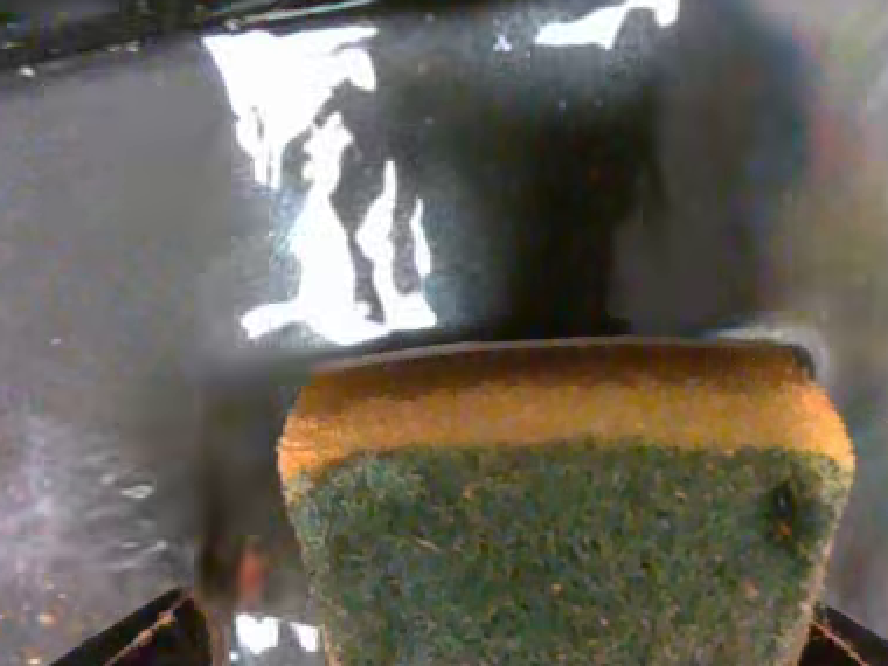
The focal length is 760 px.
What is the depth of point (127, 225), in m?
0.09
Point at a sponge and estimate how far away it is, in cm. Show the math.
Location: (564, 501)
Edges: (304, 559), (823, 559)
Span in the image = 823 − 304 = 519 px
Physical span ≈ 4.8 cm
Distance = focal length × physical span ÷ span in the image = 760 × 4.8 ÷ 519 = 7.0 cm
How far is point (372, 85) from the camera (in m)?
0.08
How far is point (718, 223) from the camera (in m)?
0.09
